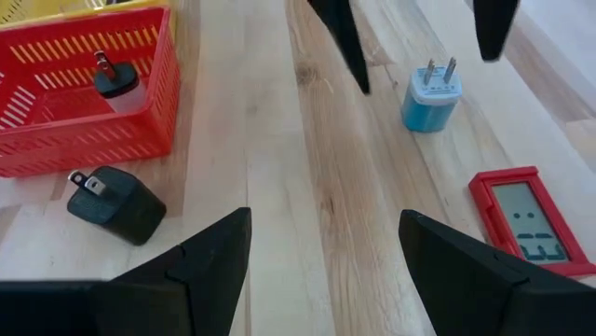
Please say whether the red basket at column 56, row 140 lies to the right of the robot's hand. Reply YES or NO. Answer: NO
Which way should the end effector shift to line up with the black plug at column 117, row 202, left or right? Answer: Left
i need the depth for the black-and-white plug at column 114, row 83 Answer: 219 mm
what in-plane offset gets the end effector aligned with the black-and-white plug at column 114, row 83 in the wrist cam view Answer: 146 mm left, 38 mm up
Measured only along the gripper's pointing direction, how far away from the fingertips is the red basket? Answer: 93 mm
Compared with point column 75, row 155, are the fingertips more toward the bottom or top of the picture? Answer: Bottom
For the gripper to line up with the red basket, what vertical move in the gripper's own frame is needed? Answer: 5 mm up
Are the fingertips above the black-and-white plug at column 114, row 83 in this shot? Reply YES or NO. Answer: NO
